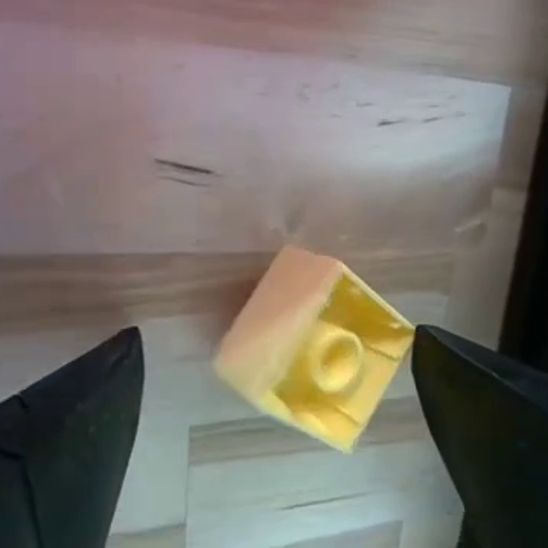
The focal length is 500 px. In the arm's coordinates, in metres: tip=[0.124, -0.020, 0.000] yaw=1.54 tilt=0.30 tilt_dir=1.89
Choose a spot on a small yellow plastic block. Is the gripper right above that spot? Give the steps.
Small yellow plastic block: pixel (317, 340)
Spot straight below the gripper: (288, 357)
Error right in the picture ~ 0.002 m
Error up in the picture ~ 0.008 m
Picture right, in the arm's axes = (cos(yaw), sin(yaw)) = (cos(1.54), sin(1.54)) = (0.031, 1.000)
Picture up, in the arm's axes = (-sin(yaw), cos(yaw)) = (-1.000, 0.031)
Move = error right * picture right + error up * picture up = 0.002 * (0.031, 1.000) + 0.008 * (-1.000, 0.031) = (-0.008, 0.002) m
Goal = tip + move = (0.124, -0.020) + (-0.008, 0.002) = (0.116, -0.018) m
Length of the move = sqrt((-0.008)**2 + 0.002**2) = 0.008 m
Lined up (within 0.02 m)? 0.008 < 0.02, so yes
